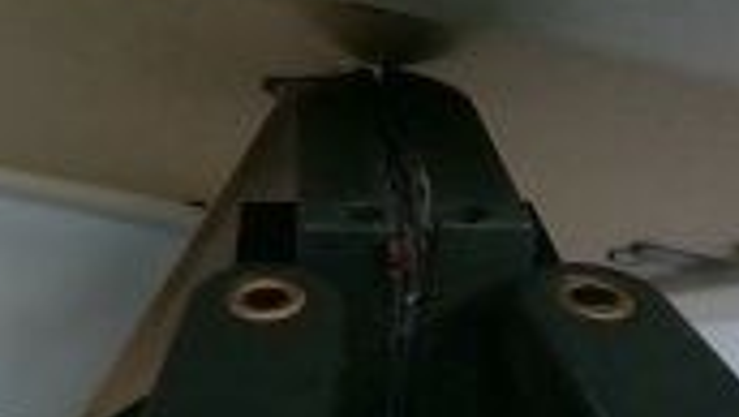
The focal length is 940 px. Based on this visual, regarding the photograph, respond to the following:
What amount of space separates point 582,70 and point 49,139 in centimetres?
13.0

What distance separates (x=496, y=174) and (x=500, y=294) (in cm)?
1.3

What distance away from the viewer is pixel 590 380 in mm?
67

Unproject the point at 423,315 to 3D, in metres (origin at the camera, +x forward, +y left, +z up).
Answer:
(0.083, -0.004, -0.009)

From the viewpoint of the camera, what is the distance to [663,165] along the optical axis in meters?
0.17

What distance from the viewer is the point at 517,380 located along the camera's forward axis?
0.07 metres

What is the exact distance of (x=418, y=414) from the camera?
0.280ft

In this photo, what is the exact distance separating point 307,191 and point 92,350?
0.15 metres

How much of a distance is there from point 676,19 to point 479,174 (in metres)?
0.02

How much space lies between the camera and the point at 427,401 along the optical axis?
85 mm

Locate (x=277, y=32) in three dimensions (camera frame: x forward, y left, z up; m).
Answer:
(0.119, 0.012, 0.023)

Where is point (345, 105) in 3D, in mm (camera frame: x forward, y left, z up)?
(107, 3, 12)

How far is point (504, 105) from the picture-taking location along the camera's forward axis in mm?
141

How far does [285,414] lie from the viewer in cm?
6.2

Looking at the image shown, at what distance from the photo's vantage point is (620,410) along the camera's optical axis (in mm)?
64

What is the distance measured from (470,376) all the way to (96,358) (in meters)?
0.16

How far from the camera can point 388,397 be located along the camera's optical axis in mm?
85

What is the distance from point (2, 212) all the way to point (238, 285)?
0.601 ft
